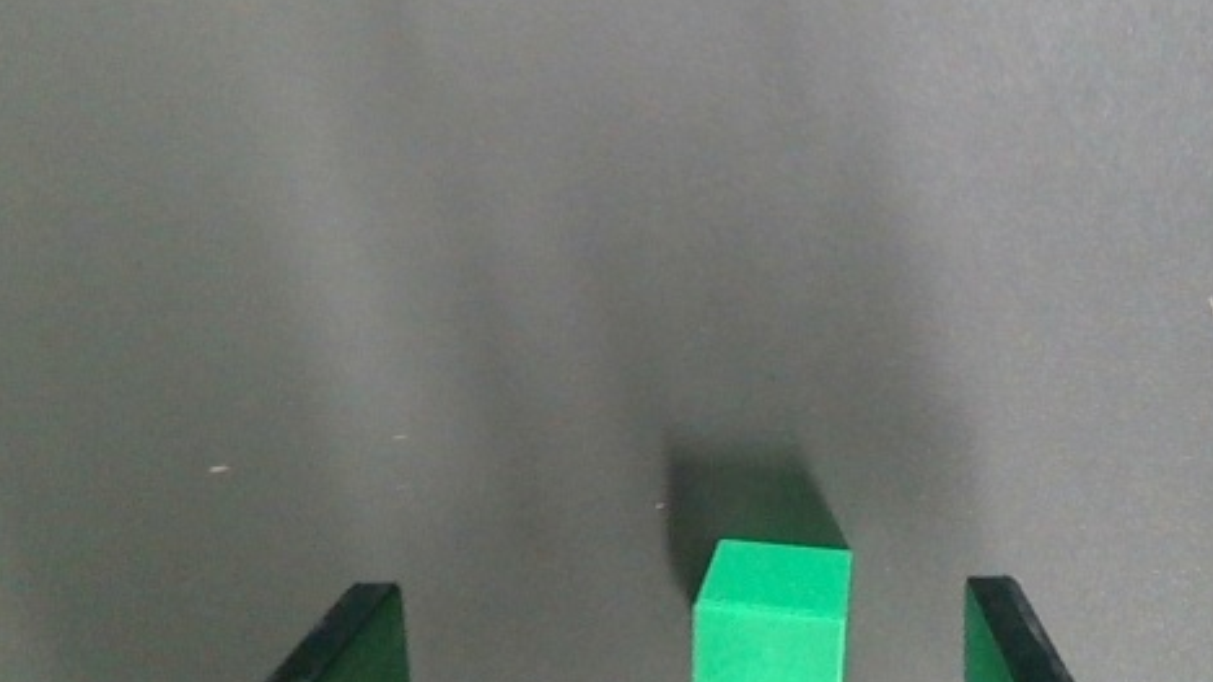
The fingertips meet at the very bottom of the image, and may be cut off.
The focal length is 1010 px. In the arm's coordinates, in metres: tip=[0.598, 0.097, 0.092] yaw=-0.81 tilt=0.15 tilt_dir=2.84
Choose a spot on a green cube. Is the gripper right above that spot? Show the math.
Green cube: pixel (771, 621)
Going straight down, the gripper lands at: (759, 455)
Offset right in the image ≈ 0.007 m
Offset up in the image ≈ -0.027 m
Image right, in the arm's axes = (cos(yaw), sin(yaw)) = (cos(-0.81), sin(-0.81)) = (0.689, -0.724)
Image up, in the arm's axes = (-sin(yaw), cos(yaw)) = (0.724, 0.689)
Move = offset right × image right + offset up × image up = 0.007 × (0.689, -0.724) + (-0.027) × (0.724, 0.689) = (-0.015, -0.024) m
Target = tip + move = (0.598, 0.097) + (-0.015, -0.024) = (0.583, 0.073) m
Distance to move = √((-0.015)² + (-0.024)²) = 0.028 m
Lined up (within 0.02 m)? 0.028 ≥ 0.02, so no
